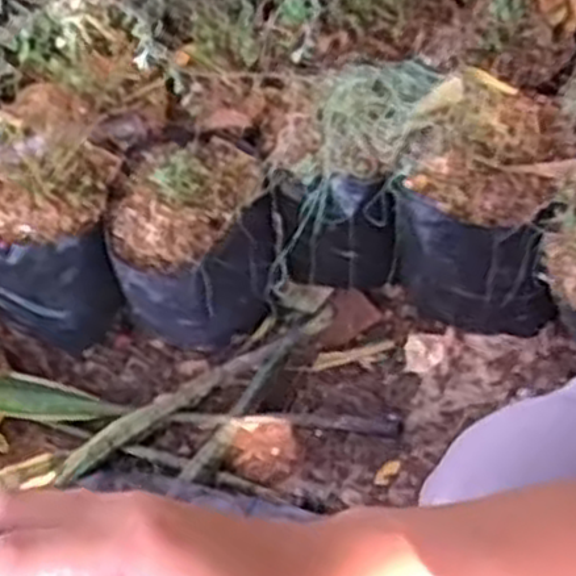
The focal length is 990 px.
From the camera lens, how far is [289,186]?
2.830ft

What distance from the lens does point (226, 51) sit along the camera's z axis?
0.91 metres

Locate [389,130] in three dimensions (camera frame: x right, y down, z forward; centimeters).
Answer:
(8.4, -13.2, 84.3)

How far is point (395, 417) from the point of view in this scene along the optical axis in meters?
0.89

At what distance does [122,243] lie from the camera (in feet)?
2.79

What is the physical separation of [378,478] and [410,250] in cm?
19.6

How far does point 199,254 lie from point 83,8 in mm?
249

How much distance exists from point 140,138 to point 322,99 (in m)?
0.19

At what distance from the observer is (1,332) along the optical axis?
3.096 ft

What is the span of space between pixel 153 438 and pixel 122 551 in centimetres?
61.1

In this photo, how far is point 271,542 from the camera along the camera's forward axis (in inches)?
13.03

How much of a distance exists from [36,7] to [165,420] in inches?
16.31

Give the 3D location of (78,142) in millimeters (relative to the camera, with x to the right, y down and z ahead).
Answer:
(-196, -136, 907)

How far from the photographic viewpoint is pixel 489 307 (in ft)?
2.76

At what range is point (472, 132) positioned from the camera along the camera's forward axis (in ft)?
2.63

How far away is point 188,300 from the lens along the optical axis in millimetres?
855

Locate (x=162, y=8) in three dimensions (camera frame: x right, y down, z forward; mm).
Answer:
(-121, -267, 933)

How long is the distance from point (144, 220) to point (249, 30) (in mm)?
216
